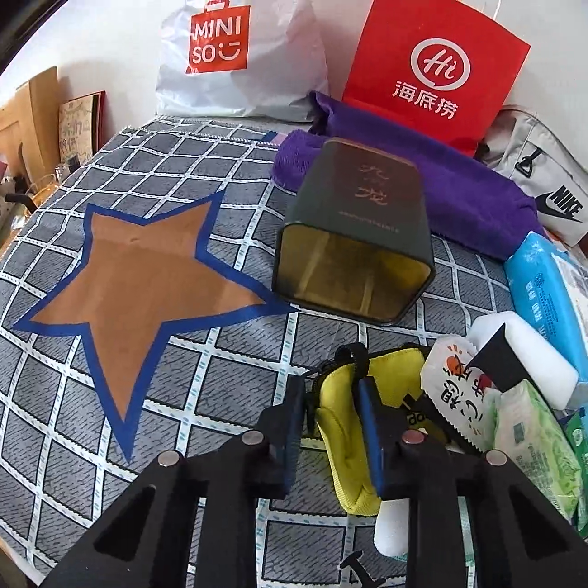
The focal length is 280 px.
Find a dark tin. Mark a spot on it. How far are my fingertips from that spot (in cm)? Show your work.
Where the fingertips would meet: at (330, 386), depth ≈ 13.1 cm
Dark tin: at (357, 244), depth ≈ 12.4 cm
Forward = object depth − fingertip depth = 12.4 − 13.1 = -0.7 cm
Right of the fingertips ≈ 1.2 cm
Down from the fingertips ≈ -6.7 cm
Straight-line distance = √(forward² + right² + down²) = √((-0.7)² + 1.2² + (-6.7)²) = 6.8 cm
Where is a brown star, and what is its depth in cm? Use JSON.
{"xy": [140, 280], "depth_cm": 14.4}
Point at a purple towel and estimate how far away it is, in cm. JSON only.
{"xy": [462, 190], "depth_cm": 31.9}
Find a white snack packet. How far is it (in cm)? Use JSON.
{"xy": [450, 378], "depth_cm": 12.2}
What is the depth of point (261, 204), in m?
0.202
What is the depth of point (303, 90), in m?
0.273
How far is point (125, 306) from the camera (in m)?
0.133
